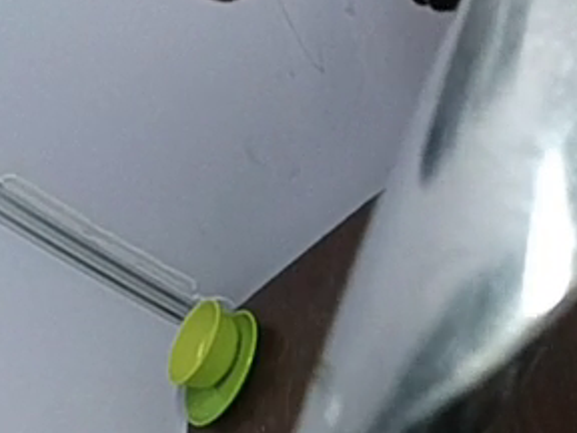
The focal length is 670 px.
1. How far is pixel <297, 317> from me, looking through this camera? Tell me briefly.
It's roughly 74.6 centimeters from the lens.
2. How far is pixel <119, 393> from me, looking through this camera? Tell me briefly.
It's roughly 82.4 centimeters from the lens.
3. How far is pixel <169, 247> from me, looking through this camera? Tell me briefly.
It's roughly 92.5 centimeters from the lens.
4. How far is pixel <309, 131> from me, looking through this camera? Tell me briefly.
It's roughly 79.4 centimeters from the lens.
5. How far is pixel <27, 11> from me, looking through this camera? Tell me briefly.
It's roughly 70.8 centimeters from the lens.
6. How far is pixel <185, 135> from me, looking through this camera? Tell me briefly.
It's roughly 80.7 centimeters from the lens.
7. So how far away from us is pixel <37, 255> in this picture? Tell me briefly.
It's roughly 86.9 centimeters from the lens.
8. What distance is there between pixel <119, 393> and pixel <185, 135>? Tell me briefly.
My estimate is 32.9 centimeters.
